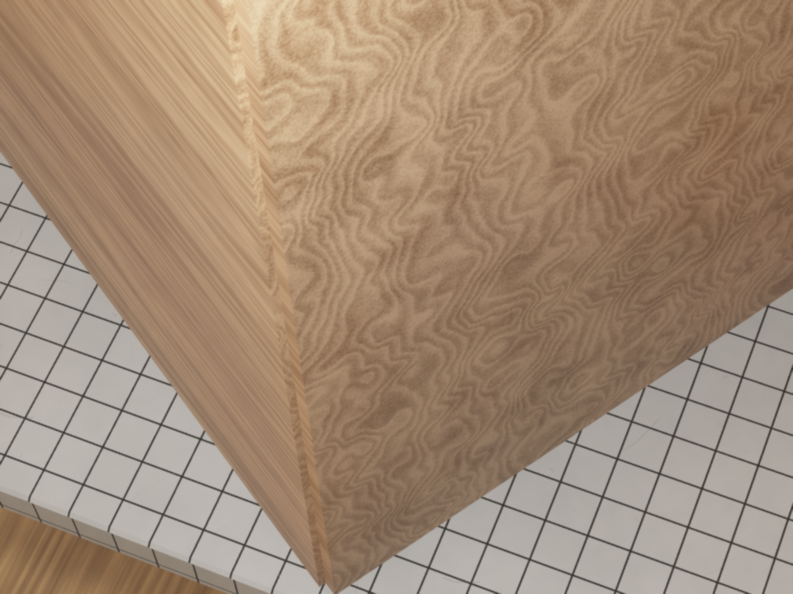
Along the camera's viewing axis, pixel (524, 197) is 0.722 meters out.
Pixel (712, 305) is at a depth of 0.932 meters.
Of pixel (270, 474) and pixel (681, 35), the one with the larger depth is pixel (270, 474).
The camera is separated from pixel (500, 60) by 0.636 meters.
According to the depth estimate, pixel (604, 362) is 0.901 meters from the camera.
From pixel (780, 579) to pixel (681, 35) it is 0.313 meters.
